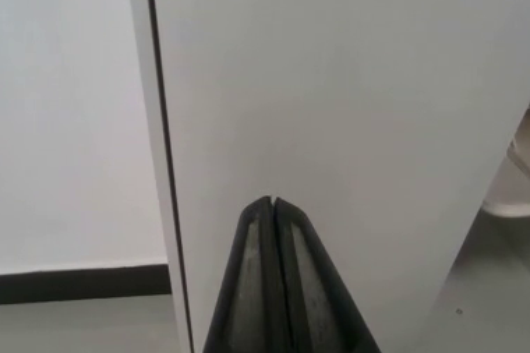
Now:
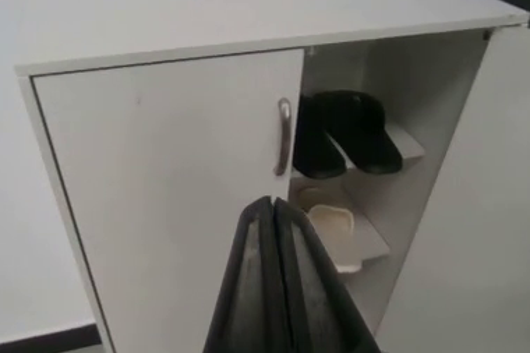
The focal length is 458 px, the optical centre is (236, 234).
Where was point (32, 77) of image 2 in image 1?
out of view
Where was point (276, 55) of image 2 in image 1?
out of view
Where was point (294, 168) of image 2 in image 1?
out of view
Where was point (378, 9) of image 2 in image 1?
out of view
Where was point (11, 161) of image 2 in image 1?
out of view
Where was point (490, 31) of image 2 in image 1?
out of view
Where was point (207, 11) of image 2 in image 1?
out of view
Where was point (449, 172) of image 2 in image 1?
out of view
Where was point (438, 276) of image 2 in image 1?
out of view
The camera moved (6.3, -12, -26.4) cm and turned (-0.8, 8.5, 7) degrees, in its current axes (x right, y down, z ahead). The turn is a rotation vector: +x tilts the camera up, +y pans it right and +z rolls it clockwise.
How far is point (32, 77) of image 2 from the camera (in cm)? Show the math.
Match in image 1: out of view, so can't triangulate
Estimated depth ≈ 32.0 cm
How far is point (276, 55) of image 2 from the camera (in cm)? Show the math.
Match in image 1: out of view, so can't triangulate
Estimated depth ≈ 37.1 cm
